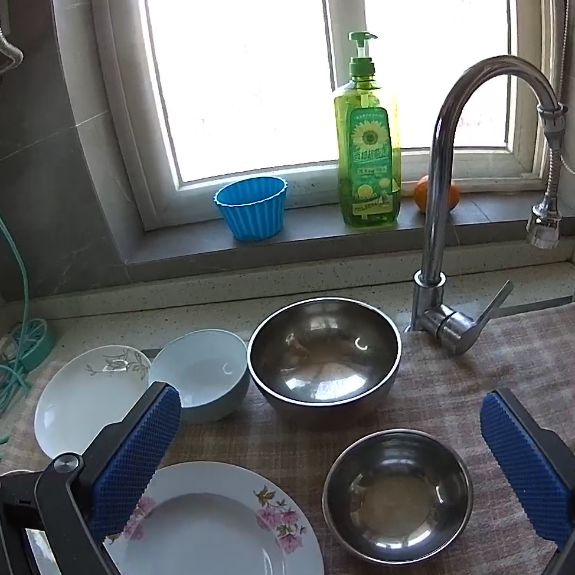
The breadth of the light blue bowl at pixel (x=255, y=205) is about 3.7 inches.
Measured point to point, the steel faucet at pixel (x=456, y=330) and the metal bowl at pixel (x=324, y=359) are 5.7 inches apart.
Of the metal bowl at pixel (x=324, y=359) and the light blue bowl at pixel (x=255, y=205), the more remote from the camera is the light blue bowl.
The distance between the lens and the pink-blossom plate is 8.3 inches.
